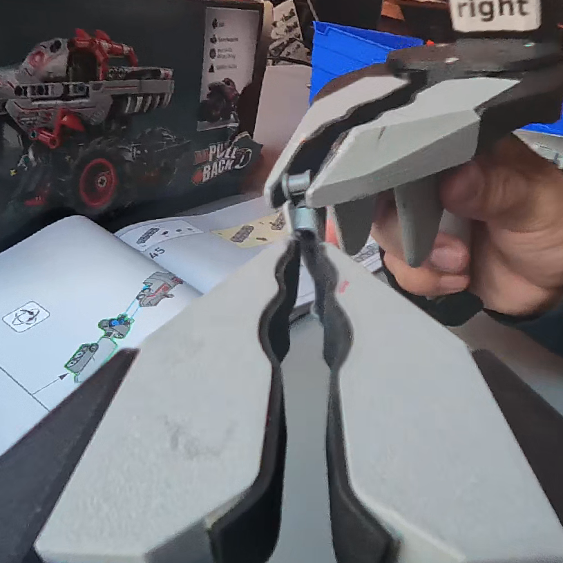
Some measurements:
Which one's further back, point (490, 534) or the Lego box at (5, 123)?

Probably the Lego box at (5, 123).

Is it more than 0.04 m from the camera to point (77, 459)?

yes

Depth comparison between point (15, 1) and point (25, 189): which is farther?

Point (25, 189), it's more distant.

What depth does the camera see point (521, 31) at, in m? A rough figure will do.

It's about 0.24 m away.

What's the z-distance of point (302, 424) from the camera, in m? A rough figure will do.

0.25 m from the camera.

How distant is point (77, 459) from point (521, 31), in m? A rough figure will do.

Looks like 0.25 m.

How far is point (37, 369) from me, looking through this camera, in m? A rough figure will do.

0.24 m from the camera.

